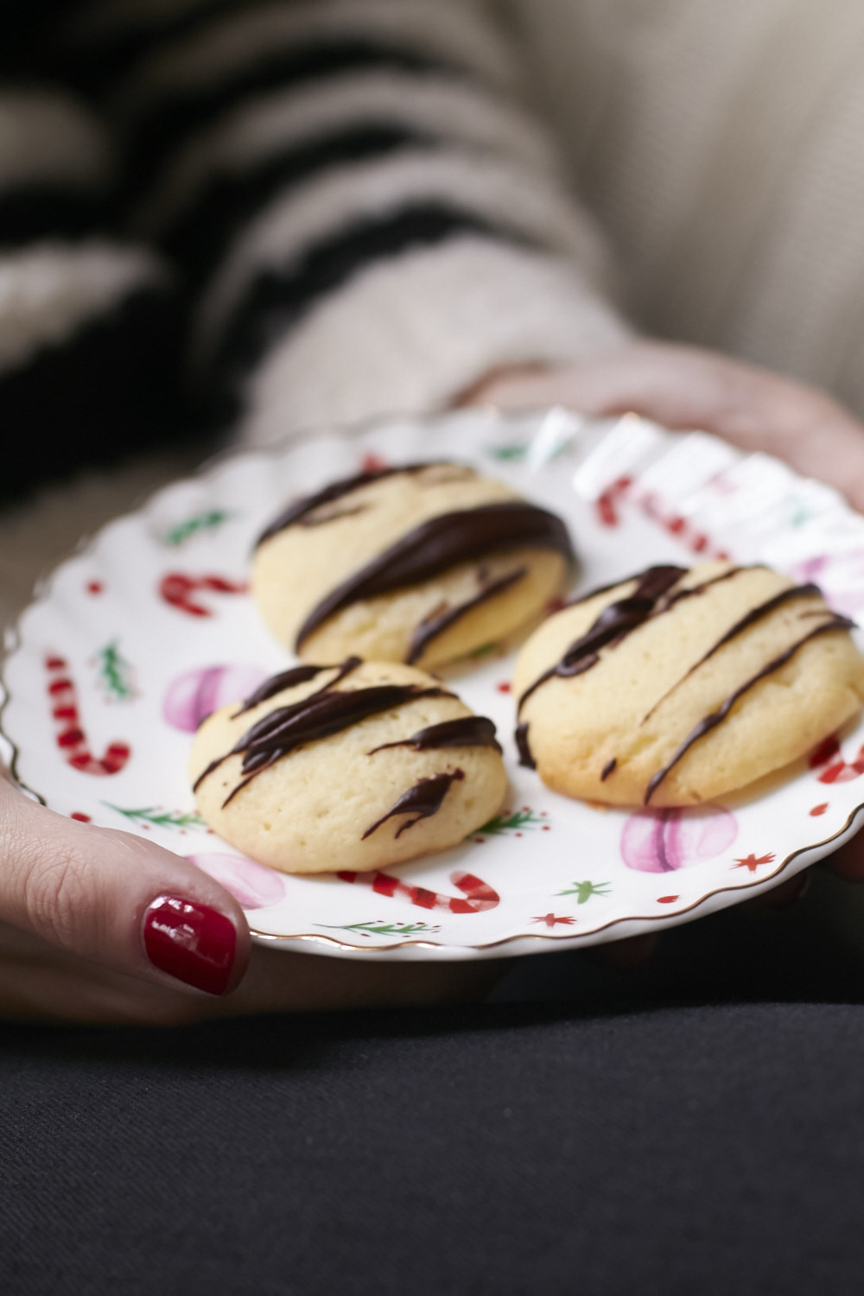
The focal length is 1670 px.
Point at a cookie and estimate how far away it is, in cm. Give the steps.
Pixel: (409, 567)
Endpoints: (251, 582), (570, 551)
Span in the image = √((570 − 251)² + (582 − 551)²) = 321 px
Physical span ≈ 6.3 cm
Depth = focal length × physical span / span in the image = 1670 × 6.3 / 321 = 32.8 cm
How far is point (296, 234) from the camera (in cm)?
43.1
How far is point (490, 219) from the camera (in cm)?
43.6
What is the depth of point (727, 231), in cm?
43.5
